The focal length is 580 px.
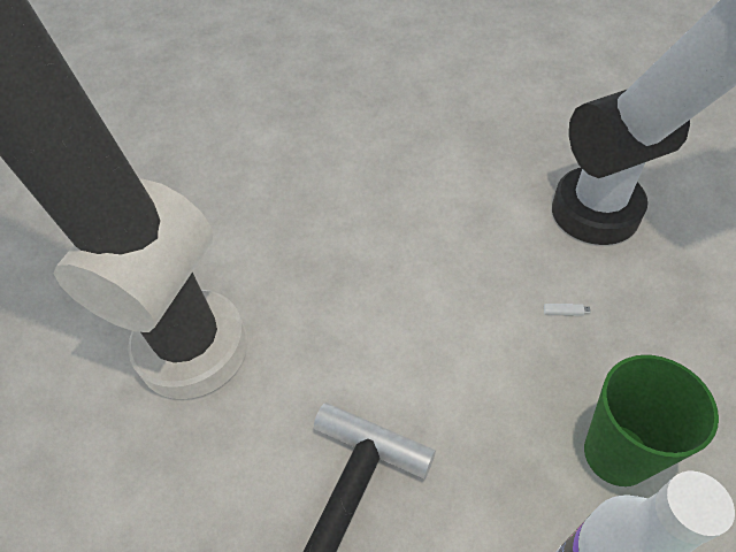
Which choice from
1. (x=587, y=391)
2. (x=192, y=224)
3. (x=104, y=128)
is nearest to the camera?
(x=104, y=128)

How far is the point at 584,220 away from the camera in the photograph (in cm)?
64.6

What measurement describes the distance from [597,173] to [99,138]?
46.1 centimetres

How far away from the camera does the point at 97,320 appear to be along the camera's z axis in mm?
642

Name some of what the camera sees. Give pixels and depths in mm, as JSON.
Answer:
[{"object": "plug", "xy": [566, 309], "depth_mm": 608}, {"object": "hammer", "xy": [360, 469], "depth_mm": 504}, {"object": "cup", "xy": [651, 418], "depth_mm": 505}]

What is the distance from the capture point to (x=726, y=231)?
26.32 inches

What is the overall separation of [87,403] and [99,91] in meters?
0.531

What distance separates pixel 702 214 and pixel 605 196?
5.78 inches

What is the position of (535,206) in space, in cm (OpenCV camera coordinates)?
(20.2, -8.4, 70.7)

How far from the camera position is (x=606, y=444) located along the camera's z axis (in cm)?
45.9

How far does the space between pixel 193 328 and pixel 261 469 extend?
0.471ft

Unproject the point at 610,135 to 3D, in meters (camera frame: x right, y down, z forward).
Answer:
(0.230, -0.134, 0.556)

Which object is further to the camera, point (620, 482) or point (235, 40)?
point (235, 40)

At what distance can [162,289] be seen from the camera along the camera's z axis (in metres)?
0.456

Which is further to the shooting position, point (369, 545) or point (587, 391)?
point (587, 391)

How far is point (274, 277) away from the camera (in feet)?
2.178

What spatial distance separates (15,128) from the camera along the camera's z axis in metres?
0.346

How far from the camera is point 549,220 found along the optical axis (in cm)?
69.3
